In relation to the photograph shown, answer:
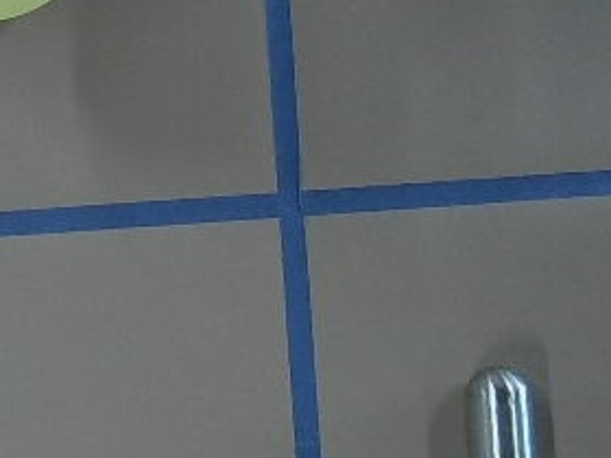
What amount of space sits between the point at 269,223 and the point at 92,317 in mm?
77

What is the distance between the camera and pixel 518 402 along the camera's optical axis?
38.0 cm

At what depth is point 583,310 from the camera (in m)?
0.402

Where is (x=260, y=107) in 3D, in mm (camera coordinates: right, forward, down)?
(-18, 398, -47)

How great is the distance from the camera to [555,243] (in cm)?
40.4

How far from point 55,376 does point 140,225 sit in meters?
0.067

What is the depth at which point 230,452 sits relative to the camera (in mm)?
385

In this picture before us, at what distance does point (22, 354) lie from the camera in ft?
1.252

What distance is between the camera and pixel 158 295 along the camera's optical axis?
38.8 centimetres

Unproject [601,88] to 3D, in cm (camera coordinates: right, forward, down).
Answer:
(11.3, 41.0, -5.4)

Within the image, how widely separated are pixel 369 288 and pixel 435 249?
0.097 feet

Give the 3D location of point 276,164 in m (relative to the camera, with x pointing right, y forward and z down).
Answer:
(-0.012, 0.397, -0.025)

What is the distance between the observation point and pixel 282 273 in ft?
1.290

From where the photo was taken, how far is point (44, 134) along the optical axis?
0.390 metres

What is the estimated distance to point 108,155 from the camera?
39.1 cm

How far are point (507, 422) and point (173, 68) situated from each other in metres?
0.184

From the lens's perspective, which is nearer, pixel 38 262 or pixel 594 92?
pixel 38 262

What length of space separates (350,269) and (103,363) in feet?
0.335

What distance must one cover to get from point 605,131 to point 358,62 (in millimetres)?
99
